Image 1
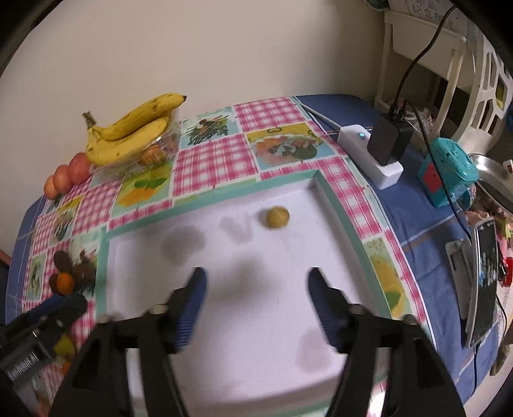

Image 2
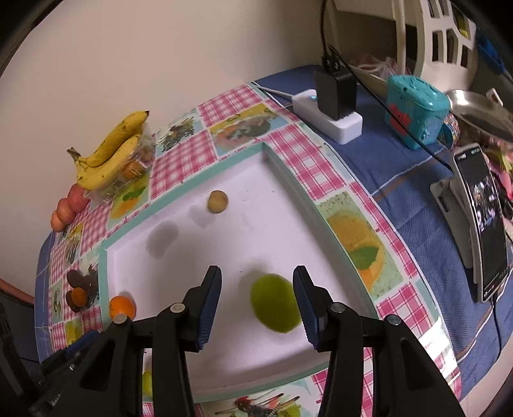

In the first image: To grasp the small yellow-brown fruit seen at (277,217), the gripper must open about 26 mm.
